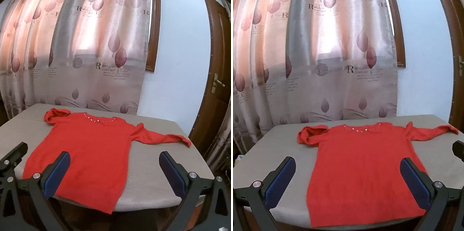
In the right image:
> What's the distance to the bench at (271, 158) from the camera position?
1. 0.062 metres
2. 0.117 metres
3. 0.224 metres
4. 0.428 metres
4. 0.428 metres
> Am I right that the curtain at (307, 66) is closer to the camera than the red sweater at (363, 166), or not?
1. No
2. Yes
1. No
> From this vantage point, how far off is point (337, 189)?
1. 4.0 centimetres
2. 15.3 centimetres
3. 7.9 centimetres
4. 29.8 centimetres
4. 29.8 centimetres
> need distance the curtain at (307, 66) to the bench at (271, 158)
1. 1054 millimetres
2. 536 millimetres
2. 536 millimetres
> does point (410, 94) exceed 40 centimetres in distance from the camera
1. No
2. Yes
2. Yes
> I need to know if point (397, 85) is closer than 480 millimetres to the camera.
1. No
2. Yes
1. No
